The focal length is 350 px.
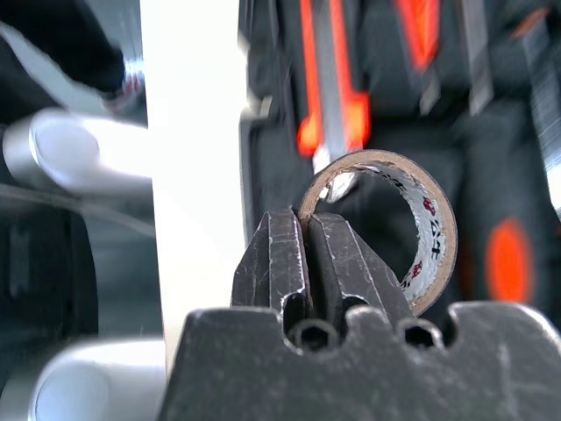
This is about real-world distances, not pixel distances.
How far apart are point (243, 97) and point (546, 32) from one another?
12.4 centimetres

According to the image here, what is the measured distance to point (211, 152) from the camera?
0.165 meters

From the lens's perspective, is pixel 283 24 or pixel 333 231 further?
pixel 283 24

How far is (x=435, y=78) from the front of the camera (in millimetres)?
135

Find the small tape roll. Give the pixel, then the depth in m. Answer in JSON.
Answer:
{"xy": [430, 238], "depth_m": 0.105}

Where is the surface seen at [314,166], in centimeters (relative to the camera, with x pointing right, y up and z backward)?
(1.6, 1.7, -13.9)

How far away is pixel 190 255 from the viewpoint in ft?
0.516

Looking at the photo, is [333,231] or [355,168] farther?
[355,168]

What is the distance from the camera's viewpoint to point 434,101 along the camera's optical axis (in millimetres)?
136

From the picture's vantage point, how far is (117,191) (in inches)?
15.38

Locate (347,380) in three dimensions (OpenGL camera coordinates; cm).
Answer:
(0.9, -2.1, -4.2)

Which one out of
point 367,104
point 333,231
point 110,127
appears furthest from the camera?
point 110,127

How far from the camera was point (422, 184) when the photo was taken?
10.1cm

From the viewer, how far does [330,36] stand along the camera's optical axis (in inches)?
5.42

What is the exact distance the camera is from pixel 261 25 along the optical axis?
15.3 cm

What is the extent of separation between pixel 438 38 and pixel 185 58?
11.5 cm

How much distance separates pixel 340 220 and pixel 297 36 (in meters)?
0.096
